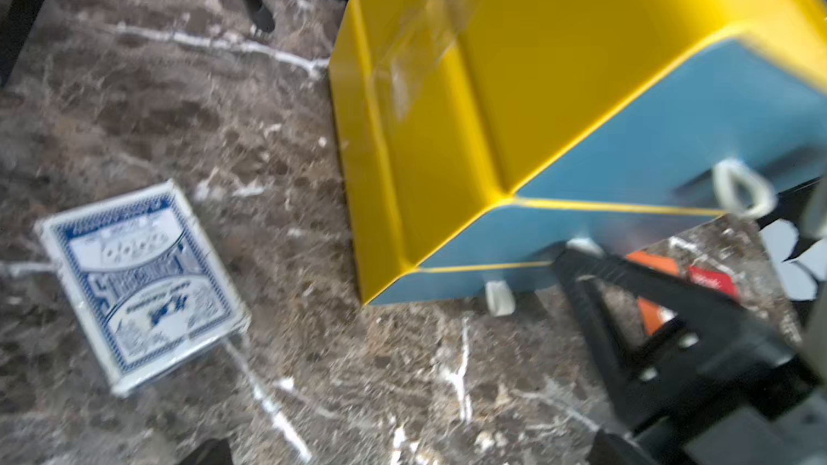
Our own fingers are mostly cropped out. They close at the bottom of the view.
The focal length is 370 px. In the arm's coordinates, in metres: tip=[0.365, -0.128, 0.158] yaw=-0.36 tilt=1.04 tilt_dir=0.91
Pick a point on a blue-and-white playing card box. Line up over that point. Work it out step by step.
Blue-and-white playing card box: pixel (153, 296)
Going straight down, the gripper lands at: (292, 455)
Offset right in the picture ≈ -0.084 m
Offset up in the picture ≈ 0.068 m
Picture right, in the arm's axes = (cos(yaw), sin(yaw)) = (cos(-0.36), sin(-0.36)) = (0.936, -0.352)
Picture up, in the arm's axes = (-sin(yaw), cos(yaw)) = (0.352, 0.936)
Move = offset right × picture right + offset up × picture up = -0.084 × (0.936, -0.352) + 0.068 × (0.352, 0.936) = (-0.055, 0.093) m
New position = tip + move = (0.365, -0.128) + (-0.055, 0.093) = (0.310, -0.035) m
Distance to move = √((-0.055)² + 0.093²) = 0.108 m
Lined up before the move (within 0.02 m)? 0.108 ≥ 0.02, so no
